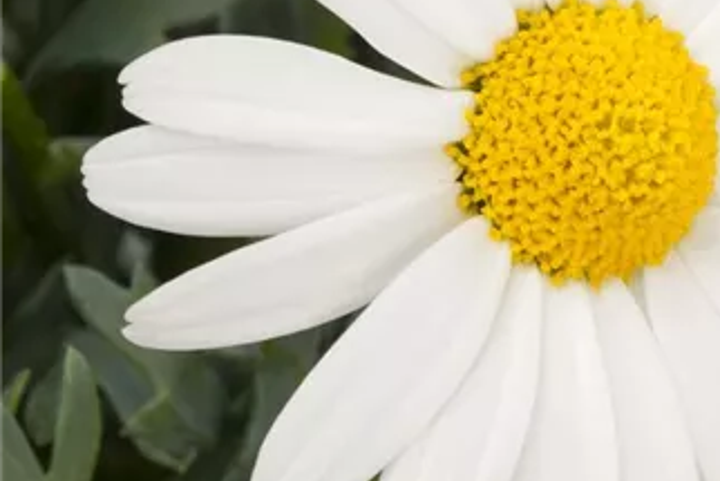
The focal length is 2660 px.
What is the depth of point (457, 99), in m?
0.151
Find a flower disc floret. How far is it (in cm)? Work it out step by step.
Position in the image: (589, 139)
Endpoints: (573, 278), (604, 3)
Span in pixels = √((604 - 573)² + (278 - 3)²) = 277 px
Physical span ≈ 1.6 cm
Depth = focal length · physical span / span in pixels = 2660 · 1.6 / 277 = 15.4 cm
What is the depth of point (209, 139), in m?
0.144
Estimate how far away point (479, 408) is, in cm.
14.9
